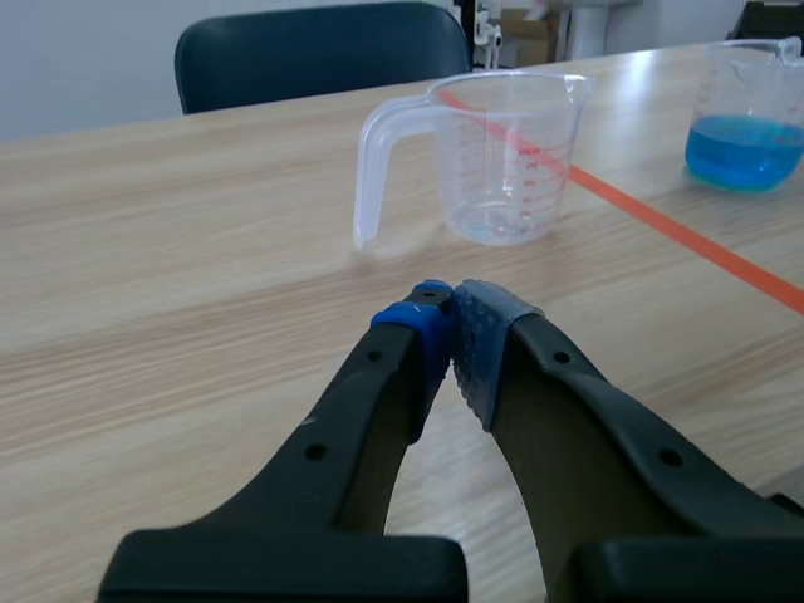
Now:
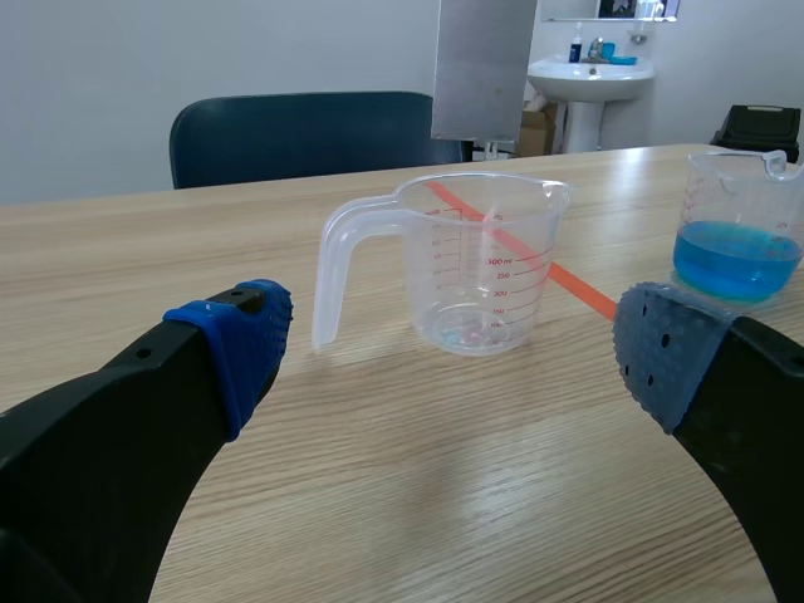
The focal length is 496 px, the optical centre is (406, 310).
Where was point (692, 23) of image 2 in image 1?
out of view
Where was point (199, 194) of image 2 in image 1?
[215, 117]
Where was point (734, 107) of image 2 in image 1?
[749, 4]
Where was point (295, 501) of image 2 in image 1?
hidden
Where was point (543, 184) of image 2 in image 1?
[564, 78]
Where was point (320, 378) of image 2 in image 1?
[367, 271]
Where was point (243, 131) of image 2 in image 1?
[247, 51]
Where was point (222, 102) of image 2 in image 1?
[224, 21]
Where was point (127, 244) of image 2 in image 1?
[157, 167]
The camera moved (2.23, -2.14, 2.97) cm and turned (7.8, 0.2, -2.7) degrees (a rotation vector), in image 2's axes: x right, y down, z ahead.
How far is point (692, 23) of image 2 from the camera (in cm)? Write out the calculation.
Match in image 1: out of view, so can't triangulate
Depth: about 231.8 cm
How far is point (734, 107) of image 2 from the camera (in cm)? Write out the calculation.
Match in image 1: (749, 4)
Lens distortion: small
With the camera's turn undone = (749, 4) rotated by (-7.8, -0.2, 2.7) degrees = (735, 106)
Shift in x = 735 - 734 = 1 px, too small to triangulate
Depth: about 237.7 cm
